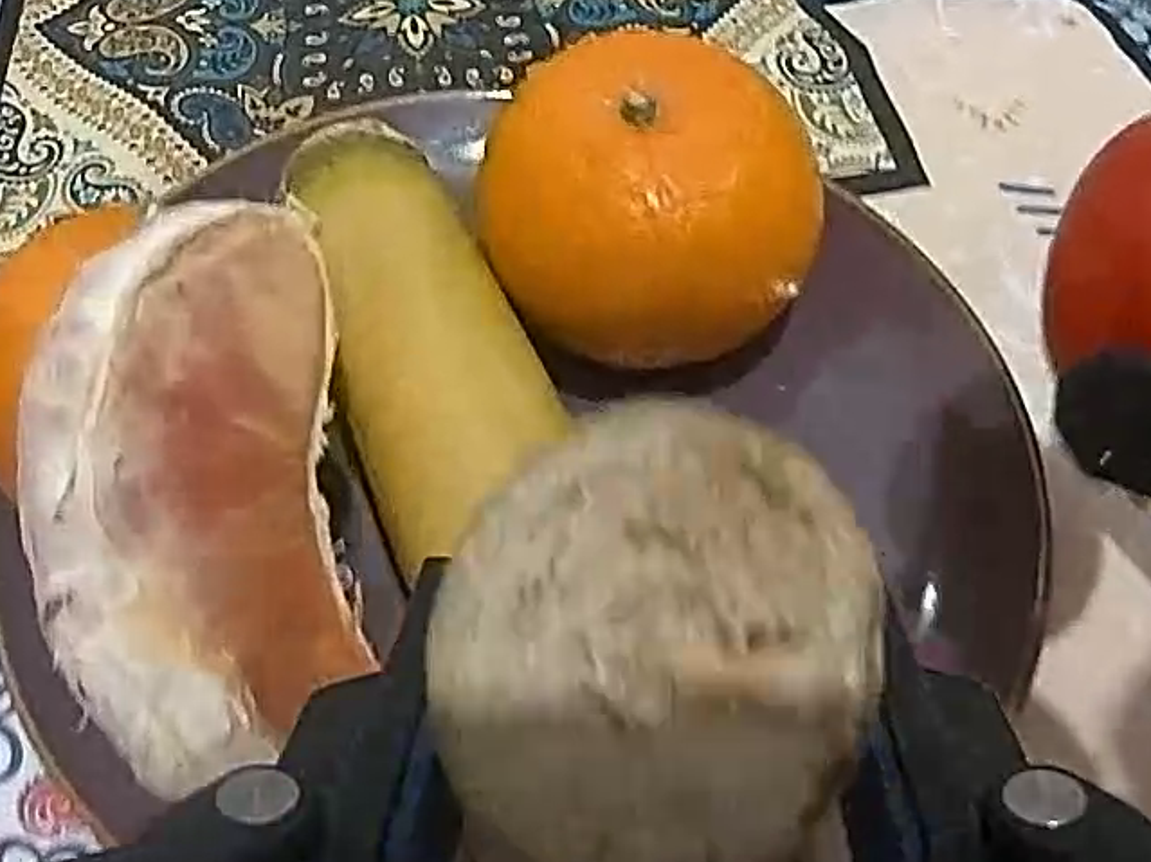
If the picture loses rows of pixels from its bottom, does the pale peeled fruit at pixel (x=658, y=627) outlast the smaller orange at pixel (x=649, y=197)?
no

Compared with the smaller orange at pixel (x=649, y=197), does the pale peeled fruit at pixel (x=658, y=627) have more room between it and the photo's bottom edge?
no

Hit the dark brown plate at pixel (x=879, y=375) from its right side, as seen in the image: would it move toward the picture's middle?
yes

